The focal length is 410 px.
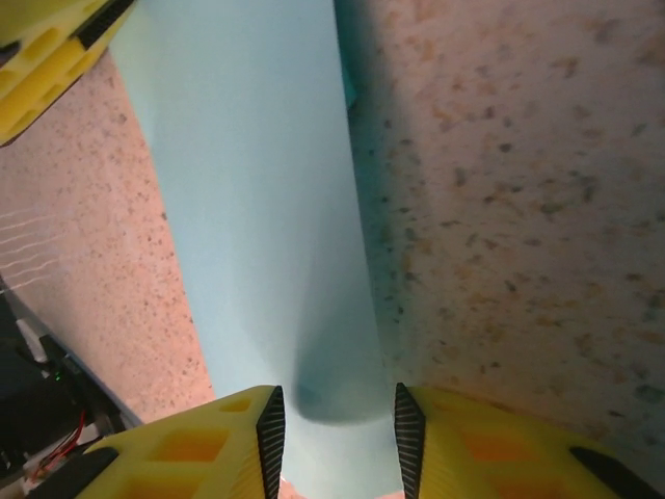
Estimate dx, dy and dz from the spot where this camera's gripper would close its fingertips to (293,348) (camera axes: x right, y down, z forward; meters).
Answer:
(-0.013, -0.007, 0.026)

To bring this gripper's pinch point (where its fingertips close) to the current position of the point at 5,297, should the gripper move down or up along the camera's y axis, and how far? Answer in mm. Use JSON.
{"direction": "down", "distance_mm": 35}

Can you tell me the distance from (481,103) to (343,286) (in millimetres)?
52

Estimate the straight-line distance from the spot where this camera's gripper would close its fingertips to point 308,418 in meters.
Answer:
0.038

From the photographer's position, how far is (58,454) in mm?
397

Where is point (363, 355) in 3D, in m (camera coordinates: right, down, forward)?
(0.007, 0.025, 0.102)

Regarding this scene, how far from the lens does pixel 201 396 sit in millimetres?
200

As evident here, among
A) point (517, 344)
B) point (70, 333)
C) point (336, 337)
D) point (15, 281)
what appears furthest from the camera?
point (15, 281)

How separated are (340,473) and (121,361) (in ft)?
0.724

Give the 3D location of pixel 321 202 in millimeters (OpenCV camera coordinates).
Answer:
(-3, -12, 92)

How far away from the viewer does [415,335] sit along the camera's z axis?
0.295 ft

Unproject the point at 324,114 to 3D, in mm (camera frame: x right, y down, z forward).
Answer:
(-2, -28, 82)

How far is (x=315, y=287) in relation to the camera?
0.342ft

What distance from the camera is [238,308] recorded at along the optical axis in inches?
5.26

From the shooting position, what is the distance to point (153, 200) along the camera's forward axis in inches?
5.98

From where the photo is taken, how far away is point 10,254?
1.448ft

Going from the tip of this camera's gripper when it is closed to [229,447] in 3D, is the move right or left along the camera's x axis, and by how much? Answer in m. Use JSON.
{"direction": "left", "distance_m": 0.018}

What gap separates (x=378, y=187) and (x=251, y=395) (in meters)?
0.049

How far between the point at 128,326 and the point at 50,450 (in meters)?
0.264

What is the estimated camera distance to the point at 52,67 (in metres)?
0.101

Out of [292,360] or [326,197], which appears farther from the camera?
[292,360]

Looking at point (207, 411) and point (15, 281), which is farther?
point (15, 281)

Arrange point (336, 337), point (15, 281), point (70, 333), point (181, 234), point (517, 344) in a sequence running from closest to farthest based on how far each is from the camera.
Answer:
point (517, 344) < point (336, 337) < point (181, 234) < point (70, 333) < point (15, 281)

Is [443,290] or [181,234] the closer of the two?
[443,290]

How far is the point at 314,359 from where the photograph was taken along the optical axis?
0.376 ft

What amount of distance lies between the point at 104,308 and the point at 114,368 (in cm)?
7.4

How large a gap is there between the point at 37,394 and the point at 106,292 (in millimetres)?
243
